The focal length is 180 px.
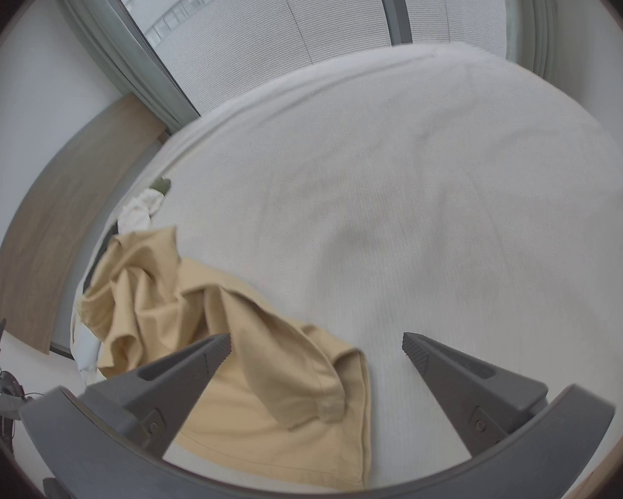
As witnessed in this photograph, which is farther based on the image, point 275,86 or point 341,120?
point 275,86

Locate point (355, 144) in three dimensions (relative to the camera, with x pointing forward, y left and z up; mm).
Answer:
(219, -57, 137)

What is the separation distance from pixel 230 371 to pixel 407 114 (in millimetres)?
383

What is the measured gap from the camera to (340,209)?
17.6 cm

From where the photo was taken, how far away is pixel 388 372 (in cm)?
10.2

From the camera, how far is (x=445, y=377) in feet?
0.174

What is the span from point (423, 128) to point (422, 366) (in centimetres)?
26.2

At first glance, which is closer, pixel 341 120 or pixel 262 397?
pixel 262 397

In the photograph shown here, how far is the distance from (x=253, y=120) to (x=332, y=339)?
52.7cm

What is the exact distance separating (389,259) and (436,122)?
0.720 ft

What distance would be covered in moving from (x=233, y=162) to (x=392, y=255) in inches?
13.18

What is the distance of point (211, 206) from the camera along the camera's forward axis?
0.278 meters

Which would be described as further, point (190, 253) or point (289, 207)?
point (190, 253)

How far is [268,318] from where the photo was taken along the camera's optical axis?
0.382 ft

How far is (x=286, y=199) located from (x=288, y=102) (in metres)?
0.375

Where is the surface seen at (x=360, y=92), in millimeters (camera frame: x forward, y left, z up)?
(303, -101, 325)

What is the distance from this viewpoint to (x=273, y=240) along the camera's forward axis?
0.191 meters

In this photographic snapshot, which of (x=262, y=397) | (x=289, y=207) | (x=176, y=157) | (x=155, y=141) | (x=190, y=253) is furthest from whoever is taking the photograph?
(x=155, y=141)

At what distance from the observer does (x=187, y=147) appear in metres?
0.536

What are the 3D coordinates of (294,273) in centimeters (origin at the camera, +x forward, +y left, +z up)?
(16.3, 1.5, -2.1)

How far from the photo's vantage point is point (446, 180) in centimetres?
14.7

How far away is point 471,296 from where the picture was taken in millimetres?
101

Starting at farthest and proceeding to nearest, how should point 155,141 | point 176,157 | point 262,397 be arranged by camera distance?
point 155,141 → point 176,157 → point 262,397
